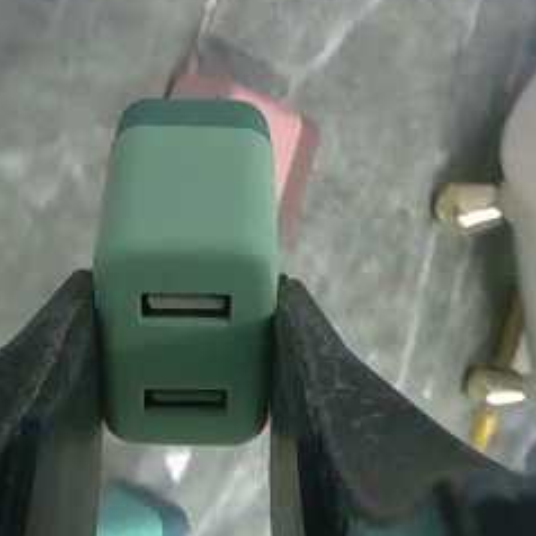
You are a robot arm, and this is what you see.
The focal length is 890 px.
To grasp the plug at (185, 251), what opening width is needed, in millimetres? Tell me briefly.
I'd say 25 mm.
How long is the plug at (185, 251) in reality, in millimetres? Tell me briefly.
It's 54 mm long.
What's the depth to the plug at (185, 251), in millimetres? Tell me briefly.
About 119 mm from the camera.
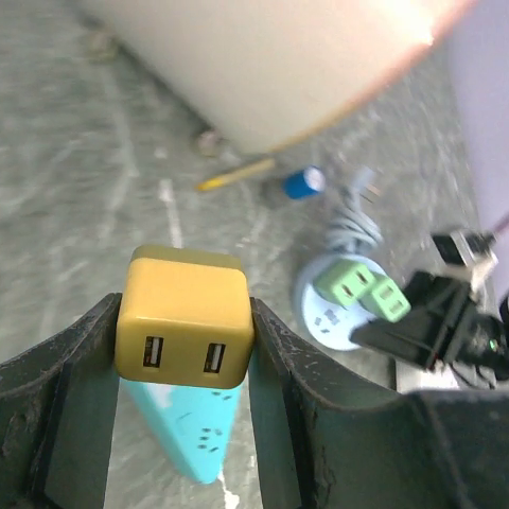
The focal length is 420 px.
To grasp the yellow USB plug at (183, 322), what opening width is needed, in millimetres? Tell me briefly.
I'd say 38 mm.
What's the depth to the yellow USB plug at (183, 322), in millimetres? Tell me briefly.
About 115 mm from the camera.
